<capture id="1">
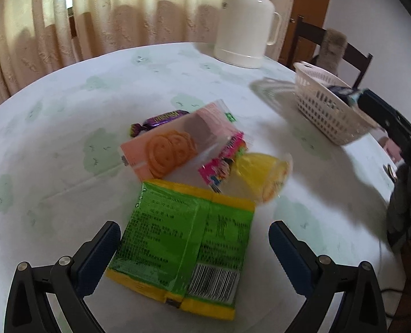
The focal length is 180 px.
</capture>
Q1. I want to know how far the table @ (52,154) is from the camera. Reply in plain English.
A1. It's roughly 14.6 cm from the lens.

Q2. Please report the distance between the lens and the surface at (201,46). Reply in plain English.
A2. 39.1 cm.

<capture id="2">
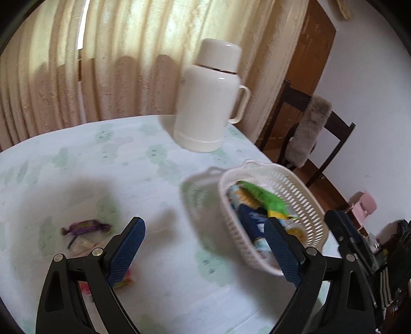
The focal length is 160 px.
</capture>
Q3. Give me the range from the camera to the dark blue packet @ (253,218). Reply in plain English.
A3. Depth: 17.1 cm.

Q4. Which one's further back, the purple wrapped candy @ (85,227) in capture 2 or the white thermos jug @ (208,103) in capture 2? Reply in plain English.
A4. That would be the white thermos jug.

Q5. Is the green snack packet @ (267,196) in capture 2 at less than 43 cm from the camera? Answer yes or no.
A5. yes

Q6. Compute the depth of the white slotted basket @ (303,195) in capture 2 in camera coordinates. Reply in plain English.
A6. Its depth is about 23.7 cm.

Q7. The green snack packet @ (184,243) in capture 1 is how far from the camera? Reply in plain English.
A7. 10.5 cm or so.

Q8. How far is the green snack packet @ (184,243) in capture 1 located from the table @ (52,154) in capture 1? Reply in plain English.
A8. About 17.8 cm apart.

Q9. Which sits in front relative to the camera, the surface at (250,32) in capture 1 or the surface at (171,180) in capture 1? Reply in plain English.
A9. The surface at (171,180) in capture 1, by the look of it.

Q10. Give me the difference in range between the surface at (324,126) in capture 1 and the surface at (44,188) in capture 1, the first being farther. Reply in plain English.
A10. Around 9.2 cm, I think.

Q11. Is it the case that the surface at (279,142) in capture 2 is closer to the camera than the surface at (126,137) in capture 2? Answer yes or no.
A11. no

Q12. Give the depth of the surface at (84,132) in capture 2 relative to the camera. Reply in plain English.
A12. The depth is 29.0 cm.

